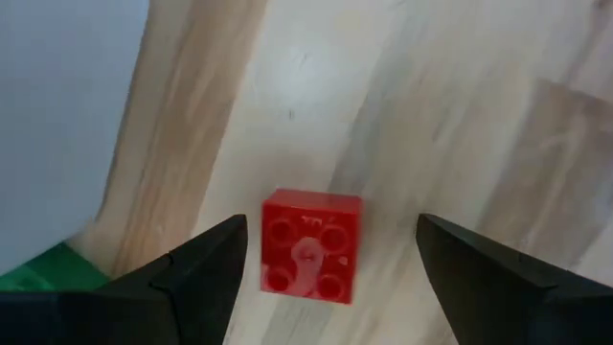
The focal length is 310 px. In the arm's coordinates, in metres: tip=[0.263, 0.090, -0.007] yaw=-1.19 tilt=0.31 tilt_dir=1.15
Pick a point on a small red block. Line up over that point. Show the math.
Small red block: pixel (311, 245)
Going straight down, the gripper lands at: (337, 229)
Error right in the image ≈ -0.006 m
Error up in the image ≈ -0.002 m
Image right, in the arm's axes = (cos(yaw), sin(yaw)) = (cos(-1.19), sin(-1.19)) = (0.372, -0.928)
Image up, in the arm's axes = (-sin(yaw), cos(yaw)) = (0.928, 0.372)
Move = error right × image right + error up × image up = -0.006 × (0.372, -0.928) + (-0.002) × (0.928, 0.372) = (-0.004, 0.005) m
Target = tip + move = (0.263, 0.090) + (-0.004, 0.005) = (0.259, 0.095) m
Distance to move = √((-0.004)² + 0.005²) = 0.006 m
Lined up to begin with (within 0.02 m)? 0.006 < 0.02, so yes
